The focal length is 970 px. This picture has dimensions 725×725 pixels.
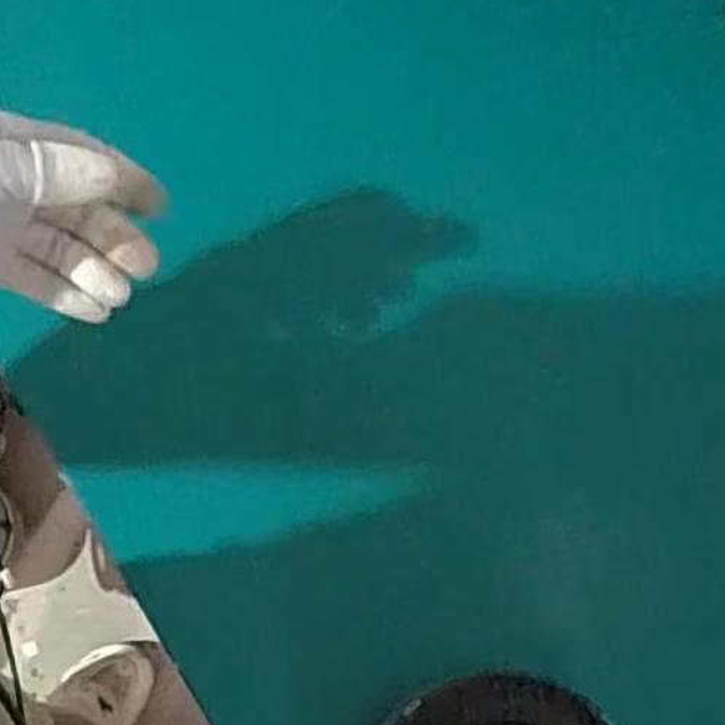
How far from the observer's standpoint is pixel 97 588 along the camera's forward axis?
3.908 ft

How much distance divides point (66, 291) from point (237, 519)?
0.15 metres

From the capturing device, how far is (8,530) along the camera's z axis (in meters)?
1.10

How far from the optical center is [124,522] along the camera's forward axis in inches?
19.28

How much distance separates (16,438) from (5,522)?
10.5cm

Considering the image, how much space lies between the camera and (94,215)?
41.3 cm

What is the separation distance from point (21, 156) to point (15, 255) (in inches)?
2.65

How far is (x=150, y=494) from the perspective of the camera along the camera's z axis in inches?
19.57

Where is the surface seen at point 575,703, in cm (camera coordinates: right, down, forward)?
(9.7, 15.8, 45.0)

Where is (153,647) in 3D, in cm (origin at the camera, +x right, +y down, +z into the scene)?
(-26.1, 35.6, 115.4)

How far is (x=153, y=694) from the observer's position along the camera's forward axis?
3.695 ft

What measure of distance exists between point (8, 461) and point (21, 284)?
781 millimetres

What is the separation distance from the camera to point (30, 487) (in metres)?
1.13

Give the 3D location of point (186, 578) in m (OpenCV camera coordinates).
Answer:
(-0.093, 0.114, 0.491)

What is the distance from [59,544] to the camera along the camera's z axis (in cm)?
121.6

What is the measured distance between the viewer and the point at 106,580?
1.15 meters
